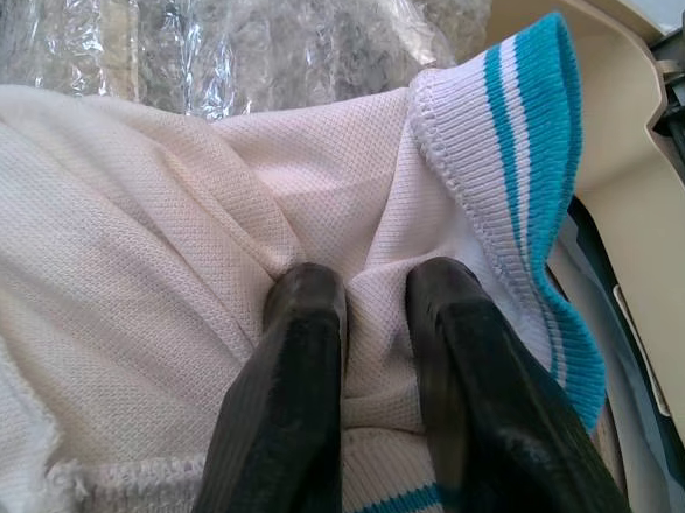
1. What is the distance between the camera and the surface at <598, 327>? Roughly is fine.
roughly 16 in
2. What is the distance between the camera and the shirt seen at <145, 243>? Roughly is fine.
roughly 3 in
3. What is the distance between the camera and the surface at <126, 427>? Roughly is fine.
roughly 3 in
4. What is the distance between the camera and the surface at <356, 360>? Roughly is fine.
roughly 4 in
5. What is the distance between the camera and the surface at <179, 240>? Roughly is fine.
roughly 3 in
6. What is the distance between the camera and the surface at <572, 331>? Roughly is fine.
roughly 3 in
